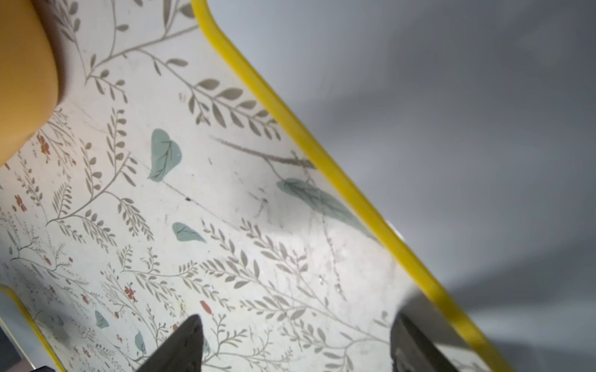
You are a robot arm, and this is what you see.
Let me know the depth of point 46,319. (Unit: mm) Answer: ~341 mm
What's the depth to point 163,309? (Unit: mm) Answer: ~174 mm
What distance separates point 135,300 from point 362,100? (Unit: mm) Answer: ~213 mm
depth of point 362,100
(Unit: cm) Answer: ~7.2 cm
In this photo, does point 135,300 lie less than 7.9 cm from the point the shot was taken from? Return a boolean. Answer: false
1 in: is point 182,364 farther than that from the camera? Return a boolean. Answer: true
